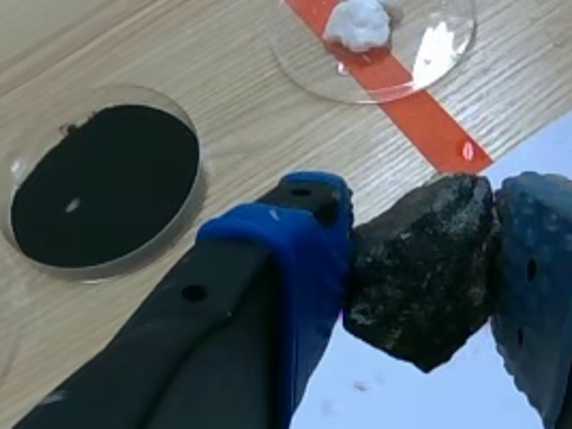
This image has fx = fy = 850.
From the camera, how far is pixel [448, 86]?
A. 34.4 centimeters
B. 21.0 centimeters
A
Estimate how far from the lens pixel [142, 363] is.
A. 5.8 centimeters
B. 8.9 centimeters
B
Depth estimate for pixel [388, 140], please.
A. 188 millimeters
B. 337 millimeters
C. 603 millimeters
B
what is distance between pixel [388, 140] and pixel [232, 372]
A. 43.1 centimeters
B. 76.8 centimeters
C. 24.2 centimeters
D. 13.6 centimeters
C
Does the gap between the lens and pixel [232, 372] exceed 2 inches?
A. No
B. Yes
B
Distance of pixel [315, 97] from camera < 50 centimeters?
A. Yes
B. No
A
